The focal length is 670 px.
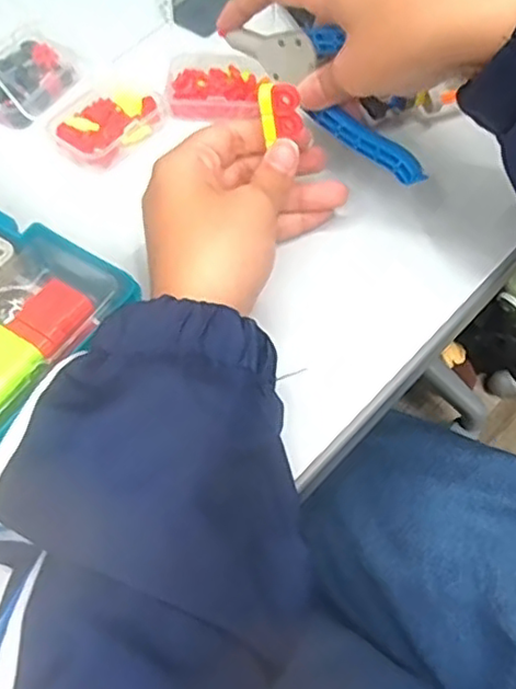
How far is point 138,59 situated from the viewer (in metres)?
0.432

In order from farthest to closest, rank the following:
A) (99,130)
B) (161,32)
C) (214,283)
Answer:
1. (161,32)
2. (99,130)
3. (214,283)

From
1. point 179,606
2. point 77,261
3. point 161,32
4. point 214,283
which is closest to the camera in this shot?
point 179,606

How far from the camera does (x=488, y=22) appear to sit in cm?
26.0

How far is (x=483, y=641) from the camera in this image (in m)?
0.385

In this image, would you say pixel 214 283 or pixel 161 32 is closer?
pixel 214 283

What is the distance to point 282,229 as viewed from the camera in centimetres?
35.8

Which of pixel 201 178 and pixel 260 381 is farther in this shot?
pixel 201 178

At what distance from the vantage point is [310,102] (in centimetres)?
35.6

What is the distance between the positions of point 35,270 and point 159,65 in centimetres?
18.5

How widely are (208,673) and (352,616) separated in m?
0.247

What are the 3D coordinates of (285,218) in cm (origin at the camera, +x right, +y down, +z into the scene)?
(1.5, -6.6, 35.6)

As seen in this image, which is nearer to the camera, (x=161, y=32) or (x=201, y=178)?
(x=201, y=178)

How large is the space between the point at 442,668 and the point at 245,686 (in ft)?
0.733

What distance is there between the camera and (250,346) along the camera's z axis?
27.0cm

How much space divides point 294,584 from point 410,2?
9.30 inches

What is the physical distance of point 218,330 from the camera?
26.4 cm

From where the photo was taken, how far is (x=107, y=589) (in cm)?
21.0

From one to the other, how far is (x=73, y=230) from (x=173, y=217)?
0.318ft

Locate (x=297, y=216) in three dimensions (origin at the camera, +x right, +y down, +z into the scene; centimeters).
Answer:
(2.1, -6.7, 35.6)

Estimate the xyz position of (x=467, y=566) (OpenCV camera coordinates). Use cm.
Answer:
(12.6, 13.4, 39.2)

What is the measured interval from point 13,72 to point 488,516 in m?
0.393

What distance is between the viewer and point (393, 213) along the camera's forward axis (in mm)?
372
